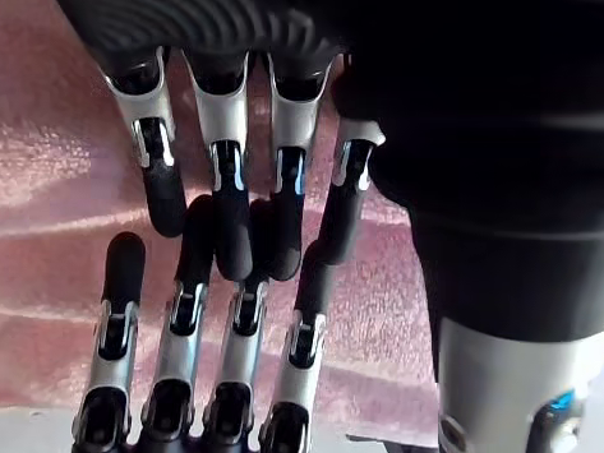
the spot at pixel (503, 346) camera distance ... 6.9 cm
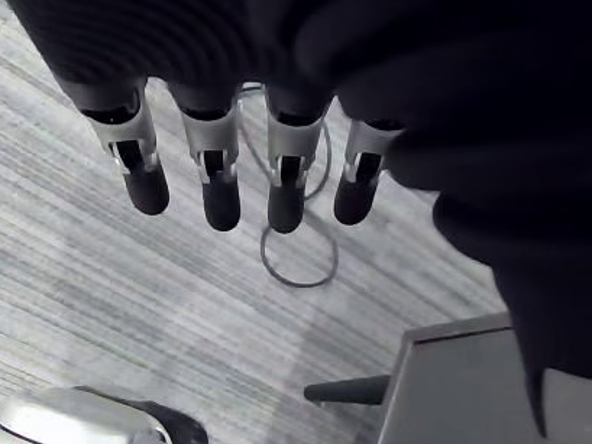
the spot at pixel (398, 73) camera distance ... 5.1 cm
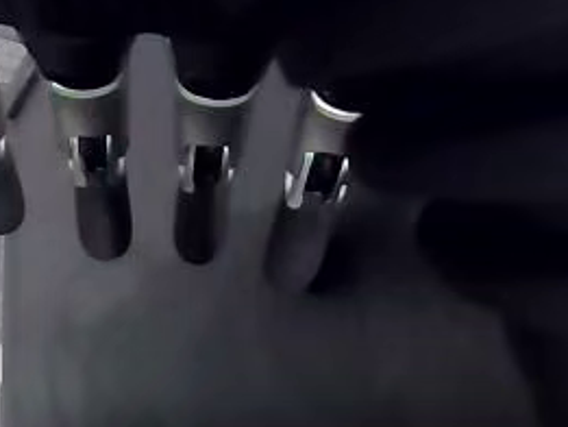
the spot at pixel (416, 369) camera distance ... 10.0 cm
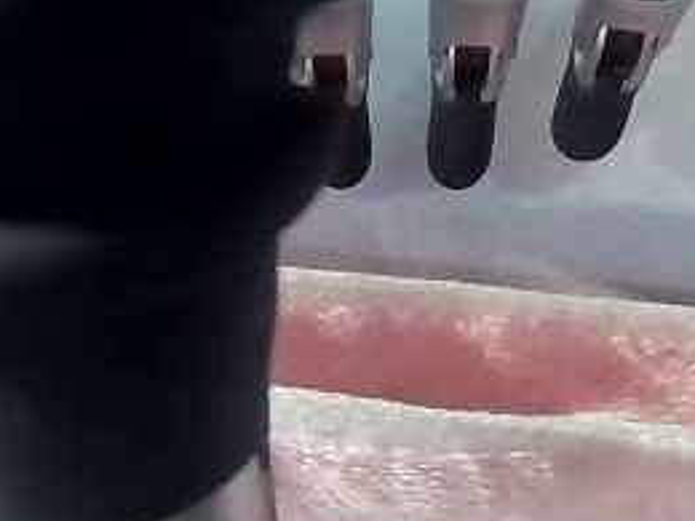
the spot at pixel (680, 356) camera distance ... 18.3 cm
